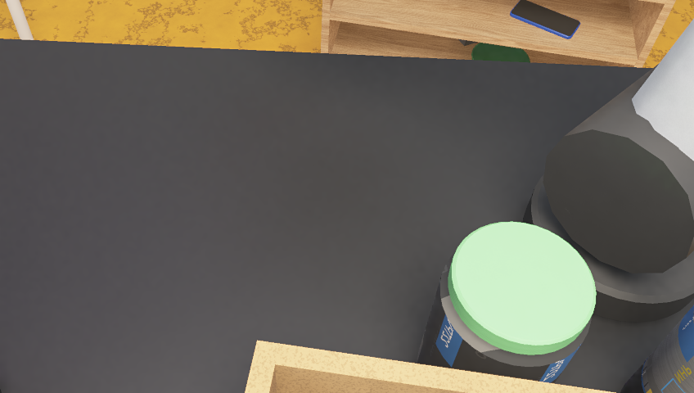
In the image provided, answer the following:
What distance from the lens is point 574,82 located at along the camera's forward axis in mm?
679

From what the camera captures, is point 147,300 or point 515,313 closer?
point 515,313

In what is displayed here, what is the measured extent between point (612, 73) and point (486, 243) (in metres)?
0.380

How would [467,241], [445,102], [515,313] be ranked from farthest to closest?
1. [445,102]
2. [467,241]
3. [515,313]

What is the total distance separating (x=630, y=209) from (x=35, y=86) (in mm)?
513

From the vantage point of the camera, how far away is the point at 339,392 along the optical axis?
1.189 feet

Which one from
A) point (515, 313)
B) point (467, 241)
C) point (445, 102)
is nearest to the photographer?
point (515, 313)

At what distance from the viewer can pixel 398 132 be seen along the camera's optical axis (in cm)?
62.2

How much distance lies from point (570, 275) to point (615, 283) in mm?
126

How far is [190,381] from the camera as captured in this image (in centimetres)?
46.3

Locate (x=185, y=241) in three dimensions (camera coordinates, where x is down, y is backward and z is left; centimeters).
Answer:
(3.4, -53.4, 12.4)

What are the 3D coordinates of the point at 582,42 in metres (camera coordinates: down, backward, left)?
(-0.325, -1.460, -0.495)

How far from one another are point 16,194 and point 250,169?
0.185 meters

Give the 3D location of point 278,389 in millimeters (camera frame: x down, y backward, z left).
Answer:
(103, -369, 36)

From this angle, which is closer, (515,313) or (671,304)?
(515,313)

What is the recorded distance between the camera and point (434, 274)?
0.528 m

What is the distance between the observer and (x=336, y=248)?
21.19 inches

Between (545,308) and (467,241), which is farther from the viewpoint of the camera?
(467,241)

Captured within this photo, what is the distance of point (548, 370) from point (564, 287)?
4.6cm

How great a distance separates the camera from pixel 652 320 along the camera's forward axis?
1.668ft

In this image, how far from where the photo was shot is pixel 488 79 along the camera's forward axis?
0.674 meters

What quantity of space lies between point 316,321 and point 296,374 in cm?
14.5

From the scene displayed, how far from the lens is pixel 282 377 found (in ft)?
1.172
